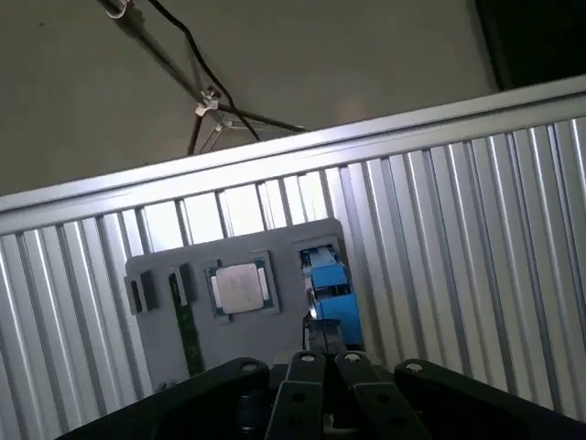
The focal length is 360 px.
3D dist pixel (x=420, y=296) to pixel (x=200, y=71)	101.5 cm
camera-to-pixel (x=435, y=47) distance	110.2 cm
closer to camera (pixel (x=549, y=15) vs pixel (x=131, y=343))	pixel (x=131, y=343)
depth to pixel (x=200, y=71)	109.9 cm
